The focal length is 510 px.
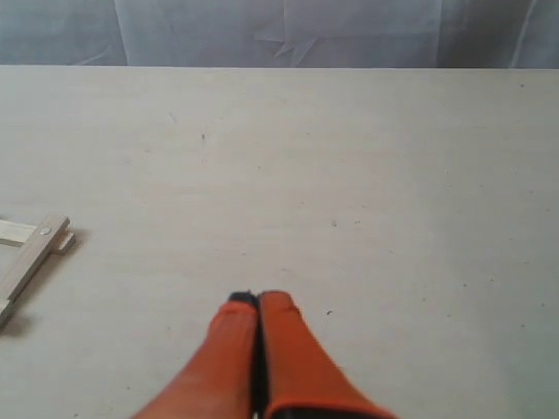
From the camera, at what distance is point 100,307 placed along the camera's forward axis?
0.341m

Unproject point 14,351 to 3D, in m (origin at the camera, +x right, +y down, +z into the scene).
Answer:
(-0.163, 0.087, 0.313)

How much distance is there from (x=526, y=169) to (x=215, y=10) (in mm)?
479

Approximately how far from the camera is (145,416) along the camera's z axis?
6.8 cm

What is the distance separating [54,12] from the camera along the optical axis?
0.745m

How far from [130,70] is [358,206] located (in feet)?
1.240

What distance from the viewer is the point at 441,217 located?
1.375ft

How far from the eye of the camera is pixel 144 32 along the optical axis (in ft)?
2.480

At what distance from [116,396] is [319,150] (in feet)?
0.969

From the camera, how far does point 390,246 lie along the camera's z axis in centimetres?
39.2

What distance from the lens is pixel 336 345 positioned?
12.62 inches

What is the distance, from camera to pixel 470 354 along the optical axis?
0.318 m

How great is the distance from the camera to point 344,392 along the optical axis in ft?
0.255

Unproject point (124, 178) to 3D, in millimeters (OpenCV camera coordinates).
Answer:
(-142, -28, 458)

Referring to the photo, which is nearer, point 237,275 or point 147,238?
point 237,275

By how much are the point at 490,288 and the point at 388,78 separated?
1.133 ft

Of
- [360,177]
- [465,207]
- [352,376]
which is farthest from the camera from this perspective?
[360,177]

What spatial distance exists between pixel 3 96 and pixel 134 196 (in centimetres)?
27.1

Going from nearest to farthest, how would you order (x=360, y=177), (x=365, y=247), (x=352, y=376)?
(x=352, y=376) → (x=365, y=247) → (x=360, y=177)

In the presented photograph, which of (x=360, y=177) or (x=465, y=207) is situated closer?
(x=465, y=207)

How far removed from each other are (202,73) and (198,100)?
0.075 m

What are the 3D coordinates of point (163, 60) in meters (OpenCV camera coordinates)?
(-0.182, -0.233, 0.783)

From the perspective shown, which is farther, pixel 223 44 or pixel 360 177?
pixel 223 44
